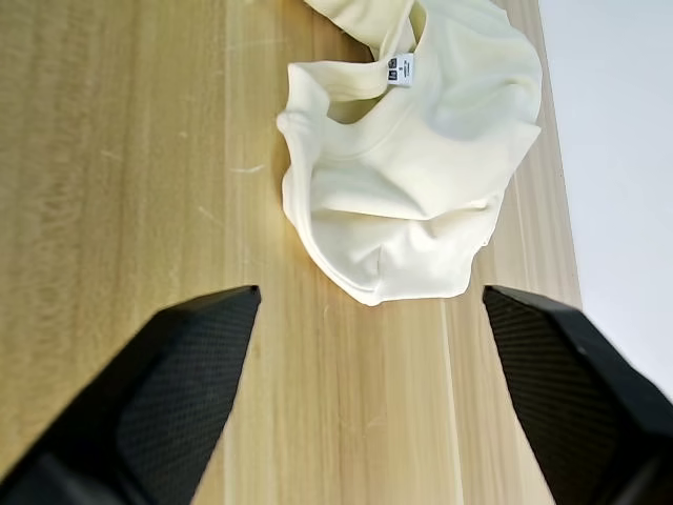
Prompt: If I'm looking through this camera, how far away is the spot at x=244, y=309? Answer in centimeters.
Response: 8.8

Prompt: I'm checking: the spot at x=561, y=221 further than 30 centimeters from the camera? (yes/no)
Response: yes

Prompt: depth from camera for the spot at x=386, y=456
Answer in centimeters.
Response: 22.1

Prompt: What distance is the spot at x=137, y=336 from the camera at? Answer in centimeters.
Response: 6.3

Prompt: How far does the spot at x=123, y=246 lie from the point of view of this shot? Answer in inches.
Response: 5.0

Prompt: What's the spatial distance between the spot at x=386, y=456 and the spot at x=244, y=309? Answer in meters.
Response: 0.187

